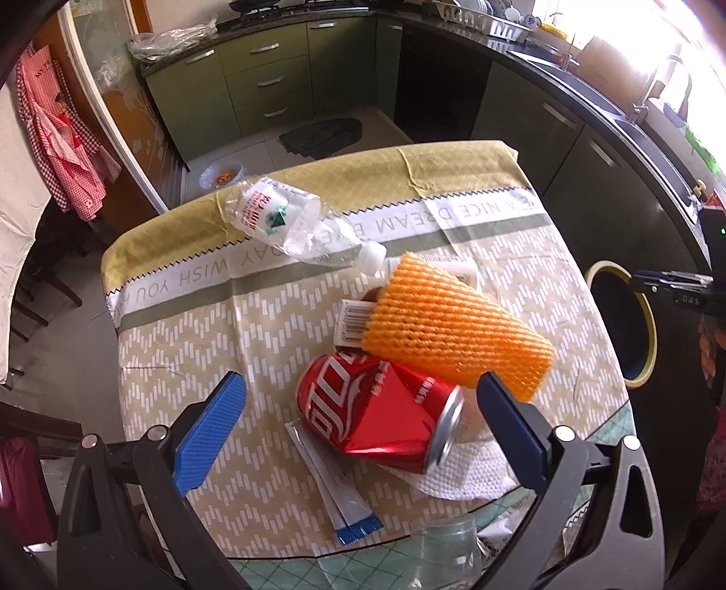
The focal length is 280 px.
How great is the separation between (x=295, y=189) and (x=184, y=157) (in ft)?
5.276

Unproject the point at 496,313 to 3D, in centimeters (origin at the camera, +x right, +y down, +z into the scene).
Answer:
(9.6, 1.2, 18.1)

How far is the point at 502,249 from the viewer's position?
299mm

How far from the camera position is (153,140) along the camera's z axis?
0.909m

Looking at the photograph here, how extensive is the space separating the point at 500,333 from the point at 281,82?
5.367 ft

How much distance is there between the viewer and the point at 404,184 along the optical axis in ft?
1.087

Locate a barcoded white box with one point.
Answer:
[354,318]

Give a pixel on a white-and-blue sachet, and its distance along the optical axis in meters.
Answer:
[336, 495], 0.179 meters

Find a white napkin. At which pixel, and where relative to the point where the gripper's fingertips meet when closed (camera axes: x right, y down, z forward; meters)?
(468, 472), offset (0.079, 0.093, 0.034)

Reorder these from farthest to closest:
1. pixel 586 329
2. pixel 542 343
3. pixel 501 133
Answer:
1. pixel 501 133
2. pixel 586 329
3. pixel 542 343

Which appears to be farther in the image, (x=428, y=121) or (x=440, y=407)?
(x=428, y=121)

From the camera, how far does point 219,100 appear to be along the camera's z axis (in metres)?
1.082

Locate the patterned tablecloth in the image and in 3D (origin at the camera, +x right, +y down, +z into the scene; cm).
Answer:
(204, 341), at (-15.8, 4.4, 25.1)

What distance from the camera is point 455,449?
171 mm

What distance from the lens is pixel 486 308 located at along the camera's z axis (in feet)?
0.601

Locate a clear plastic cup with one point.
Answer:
[447,545]

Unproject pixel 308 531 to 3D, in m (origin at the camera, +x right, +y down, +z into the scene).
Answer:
(-0.046, 0.205, 0.178)

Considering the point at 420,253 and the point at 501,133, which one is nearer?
the point at 420,253

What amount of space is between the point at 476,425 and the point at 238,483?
0.210 meters

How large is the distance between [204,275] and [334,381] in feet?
0.673

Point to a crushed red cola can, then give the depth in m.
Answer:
[377, 409], 0.172 m

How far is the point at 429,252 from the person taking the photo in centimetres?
29.4

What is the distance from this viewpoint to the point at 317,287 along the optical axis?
0.276 m
